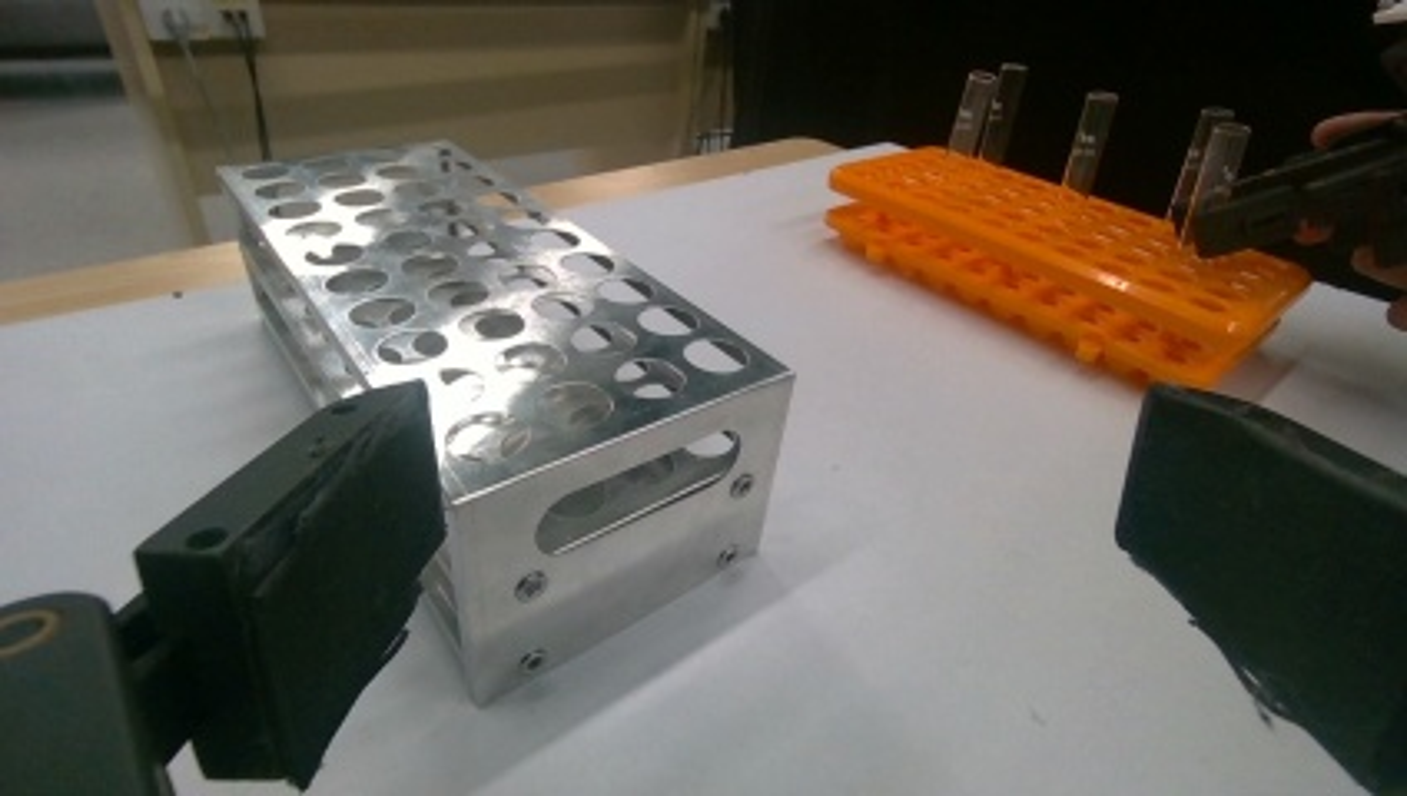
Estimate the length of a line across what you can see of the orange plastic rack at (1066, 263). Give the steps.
Real size ≈ 21.3 cm
Opposite edges: (861, 201), (1260, 337)
Apparent size = √((1260 − 861)² + (337 − 201)²) = 422 px
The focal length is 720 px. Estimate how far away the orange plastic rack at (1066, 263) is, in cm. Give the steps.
Distance = focal length × real size ÷ apparent size = 720 × 21.3 ÷ 422 = 36.3 cm
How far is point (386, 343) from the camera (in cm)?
19.8
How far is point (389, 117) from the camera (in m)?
1.502
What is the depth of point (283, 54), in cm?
132.4
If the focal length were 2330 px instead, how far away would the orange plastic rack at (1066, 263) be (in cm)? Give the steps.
Distance = focal length × real size ÷ apparent size = 2330 × 21.3 ÷ 422 = 117.6 cm
